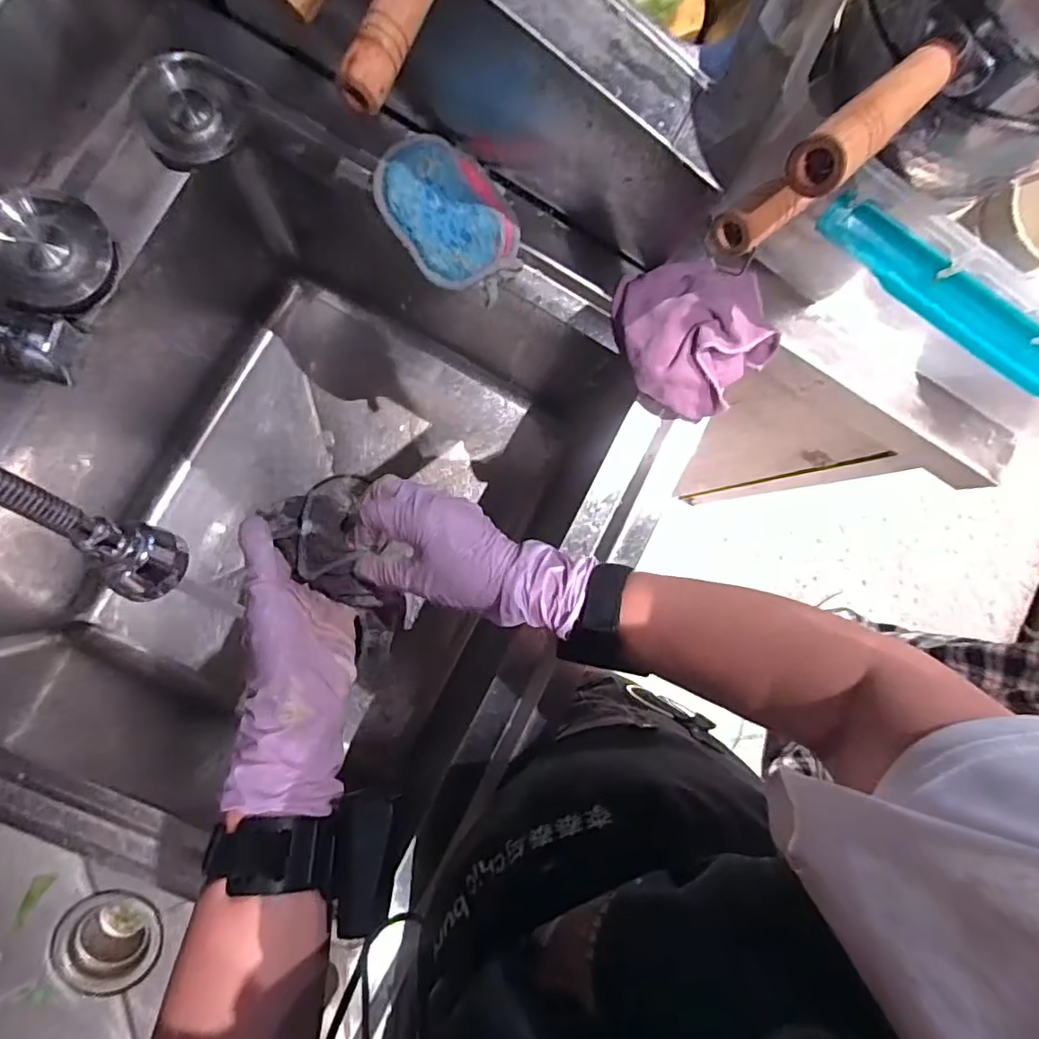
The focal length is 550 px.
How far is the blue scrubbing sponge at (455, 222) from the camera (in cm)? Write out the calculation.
Edges: (396, 143), (493, 277)
Real size ≈ 13.9 cm
Apparent size = √((493 − 396)² + (277 − 143)²) = 165 px
Distance from the camera = focal length × real size ÷ apparent size = 550 × 13.9 ÷ 165 = 46.3 cm
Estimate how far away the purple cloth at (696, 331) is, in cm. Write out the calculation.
Edges: (615, 340), (779, 340)
Real size ≈ 14.0 cm
Apparent size = 779 − 615 = 164 px
Distance from the camera = focal length × real size ÷ apparent size = 550 × 14.0 ÷ 164 = 47.0 cm
